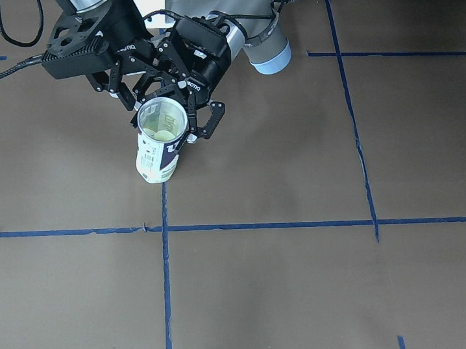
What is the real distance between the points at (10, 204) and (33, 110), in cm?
20.5
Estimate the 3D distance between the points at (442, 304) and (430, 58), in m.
0.553
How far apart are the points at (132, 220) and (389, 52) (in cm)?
69.9
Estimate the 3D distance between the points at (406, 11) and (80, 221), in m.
0.903
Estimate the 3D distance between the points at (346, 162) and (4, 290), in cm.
69.1
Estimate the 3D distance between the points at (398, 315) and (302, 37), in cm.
62.5
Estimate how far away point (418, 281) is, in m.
0.813
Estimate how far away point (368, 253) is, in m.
0.836
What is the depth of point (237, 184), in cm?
87.8
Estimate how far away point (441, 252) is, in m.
0.842
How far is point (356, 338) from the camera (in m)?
0.770
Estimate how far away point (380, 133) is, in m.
0.940
